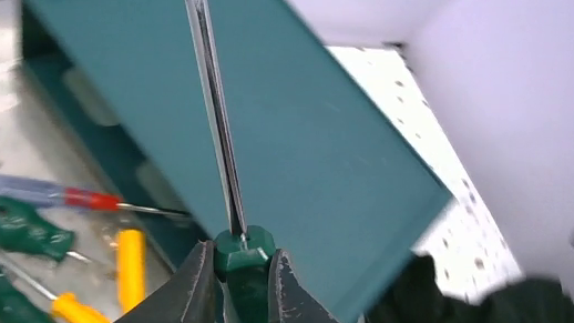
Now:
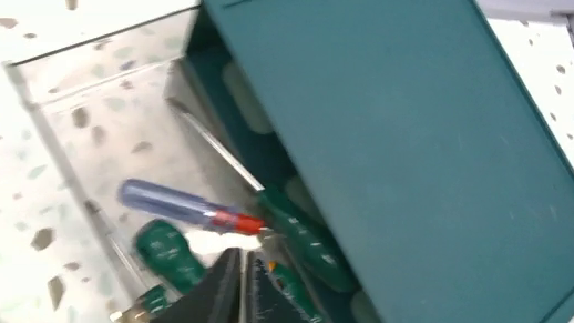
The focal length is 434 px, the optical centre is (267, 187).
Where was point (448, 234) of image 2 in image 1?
[285, 180]
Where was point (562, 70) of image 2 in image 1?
[400, 84]
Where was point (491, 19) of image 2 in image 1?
[332, 47]
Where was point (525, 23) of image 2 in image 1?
[362, 49]
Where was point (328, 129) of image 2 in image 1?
[155, 94]
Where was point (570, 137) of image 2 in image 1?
[418, 136]
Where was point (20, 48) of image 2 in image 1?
out of view
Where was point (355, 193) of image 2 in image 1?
[187, 146]
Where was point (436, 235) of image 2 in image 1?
[273, 181]
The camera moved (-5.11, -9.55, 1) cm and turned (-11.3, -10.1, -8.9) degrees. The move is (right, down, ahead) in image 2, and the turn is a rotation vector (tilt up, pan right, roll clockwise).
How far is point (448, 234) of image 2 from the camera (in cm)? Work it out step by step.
In image 1: (285, 180)
Lens distortion: small
Without the rotation = (285, 180) rotated by (11.3, 10.1, 8.9) degrees = (372, 101)
Shift in y = 101 − 234 = -133 px
Pixels from centre = 101 − 187 = -86 px
Depth = (focal length × move down − pixels from centre × move ahead) ÷ shift = (434 × (-9.55) − (-86) × 1) ÷ (-133) = (-4144.7 − (-86)) ÷ (-133) = -4058.7 ÷ (-133) = 30.5 cm
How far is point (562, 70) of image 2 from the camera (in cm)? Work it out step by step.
In image 1: (400, 84)
Lens distortion: small
Without the rotation = (400, 84) rotated by (11.3, 10.1, 8.9) degrees = (527, 8)
Shift in y = 8 − 70 = -62 px
Pixels from centre = 8 − 187 = -179 px
Depth = (focal length × move down − pixels from centre × move ahead) ÷ shift = (434 × (-9.55) − (-179) × 1) ÷ (-62) = (-4144.7 − (-179)) ÷ (-62) = -3965.7 ÷ (-62) = 64.0 cm
